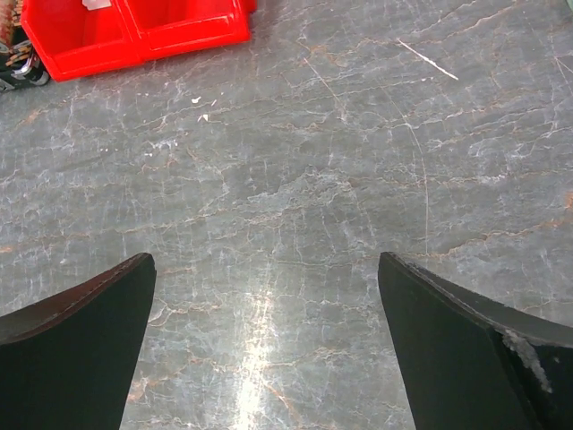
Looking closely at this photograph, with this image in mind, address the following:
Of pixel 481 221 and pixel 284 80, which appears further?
pixel 284 80

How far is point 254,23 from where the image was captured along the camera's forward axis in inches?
16.18

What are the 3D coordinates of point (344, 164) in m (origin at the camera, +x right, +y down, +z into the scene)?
(0.051, -0.046, 0.351)

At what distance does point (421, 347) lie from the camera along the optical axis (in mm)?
111

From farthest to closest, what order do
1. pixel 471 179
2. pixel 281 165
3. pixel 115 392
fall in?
pixel 281 165, pixel 471 179, pixel 115 392

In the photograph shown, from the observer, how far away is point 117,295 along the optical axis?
0.364ft

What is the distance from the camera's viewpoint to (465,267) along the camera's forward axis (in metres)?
0.31

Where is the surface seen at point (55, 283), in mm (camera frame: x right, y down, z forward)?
(-251, 74, 405)

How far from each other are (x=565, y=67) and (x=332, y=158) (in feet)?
0.65

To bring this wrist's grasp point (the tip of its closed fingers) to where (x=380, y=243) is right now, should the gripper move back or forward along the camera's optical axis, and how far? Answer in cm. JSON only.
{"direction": "forward", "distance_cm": 17.9}

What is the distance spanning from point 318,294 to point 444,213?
4.85 inches

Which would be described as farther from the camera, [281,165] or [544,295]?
[281,165]

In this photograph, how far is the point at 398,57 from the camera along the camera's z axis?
36.1 cm

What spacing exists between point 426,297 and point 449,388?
0.02 m

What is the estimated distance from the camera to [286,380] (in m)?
0.32

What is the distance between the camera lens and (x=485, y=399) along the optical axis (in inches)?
3.10

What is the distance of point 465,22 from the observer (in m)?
0.35

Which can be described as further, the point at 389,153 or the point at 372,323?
the point at 389,153

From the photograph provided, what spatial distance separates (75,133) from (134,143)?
8.8 cm

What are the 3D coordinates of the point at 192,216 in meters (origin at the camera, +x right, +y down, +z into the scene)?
(-0.093, 0.001, 0.379)

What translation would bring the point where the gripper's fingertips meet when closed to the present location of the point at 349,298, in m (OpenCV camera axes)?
(0.060, 0.052, 0.175)

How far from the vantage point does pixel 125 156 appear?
0.42 m

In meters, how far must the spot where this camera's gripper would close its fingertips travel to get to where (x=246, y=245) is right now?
0.21

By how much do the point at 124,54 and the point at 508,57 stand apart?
14.48 inches

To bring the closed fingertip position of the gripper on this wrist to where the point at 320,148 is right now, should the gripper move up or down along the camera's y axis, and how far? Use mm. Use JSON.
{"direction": "up", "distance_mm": 79}

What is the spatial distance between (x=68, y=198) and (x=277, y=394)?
0.31m

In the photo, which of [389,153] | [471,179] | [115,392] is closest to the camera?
[115,392]
